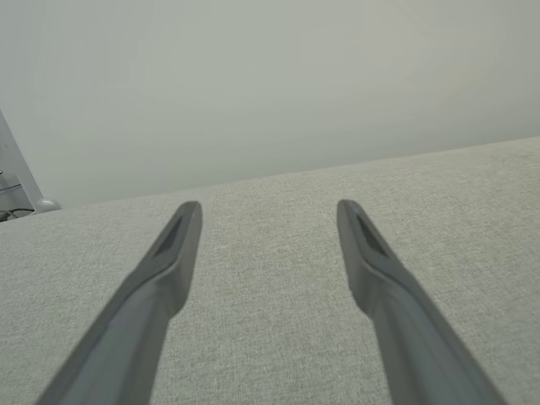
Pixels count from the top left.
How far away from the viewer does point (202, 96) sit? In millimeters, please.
about 553 millimeters
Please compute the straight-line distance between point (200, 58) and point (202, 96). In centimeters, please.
about 6.1 centimeters
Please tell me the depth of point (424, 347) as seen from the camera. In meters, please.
about 0.065 meters
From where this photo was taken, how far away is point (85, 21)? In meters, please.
about 0.470 meters
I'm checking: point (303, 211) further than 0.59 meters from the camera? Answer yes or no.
no
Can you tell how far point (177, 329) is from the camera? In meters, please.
about 0.222 meters
